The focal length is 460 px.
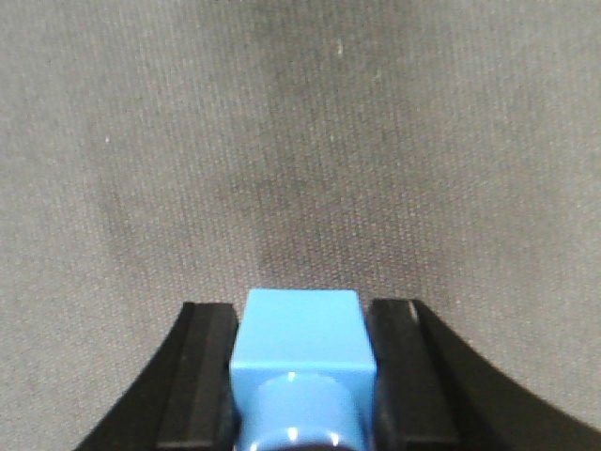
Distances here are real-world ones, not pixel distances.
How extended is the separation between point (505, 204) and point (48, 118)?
0.165 meters

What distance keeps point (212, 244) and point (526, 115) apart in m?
0.116

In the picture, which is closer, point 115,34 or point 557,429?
point 557,429

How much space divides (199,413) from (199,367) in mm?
11

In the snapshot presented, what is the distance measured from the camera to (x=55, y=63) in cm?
16.7

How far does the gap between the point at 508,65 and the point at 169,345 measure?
0.133 meters

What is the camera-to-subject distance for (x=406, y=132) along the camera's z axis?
15.8 cm

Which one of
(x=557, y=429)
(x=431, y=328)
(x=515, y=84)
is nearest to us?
(x=557, y=429)

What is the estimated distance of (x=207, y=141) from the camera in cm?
16.5

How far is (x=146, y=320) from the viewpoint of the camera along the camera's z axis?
177 millimetres

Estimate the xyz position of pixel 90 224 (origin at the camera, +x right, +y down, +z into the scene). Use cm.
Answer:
(-7.8, 0.5, 17.4)

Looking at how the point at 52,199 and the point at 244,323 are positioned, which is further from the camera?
the point at 52,199

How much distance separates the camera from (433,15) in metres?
0.152

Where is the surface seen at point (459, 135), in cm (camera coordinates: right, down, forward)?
(5.4, -2.5, 15.6)

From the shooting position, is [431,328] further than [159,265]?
No

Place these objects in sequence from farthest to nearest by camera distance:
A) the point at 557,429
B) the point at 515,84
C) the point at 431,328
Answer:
1. the point at 515,84
2. the point at 431,328
3. the point at 557,429

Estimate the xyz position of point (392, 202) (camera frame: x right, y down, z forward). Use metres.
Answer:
(0.033, -0.003, 0.161)

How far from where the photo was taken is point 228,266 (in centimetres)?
17.0

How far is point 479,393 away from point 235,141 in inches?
4.57

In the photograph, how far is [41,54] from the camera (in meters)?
0.167

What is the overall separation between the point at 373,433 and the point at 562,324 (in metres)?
0.107

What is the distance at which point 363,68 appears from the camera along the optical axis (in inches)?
6.14

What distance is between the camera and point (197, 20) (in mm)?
159
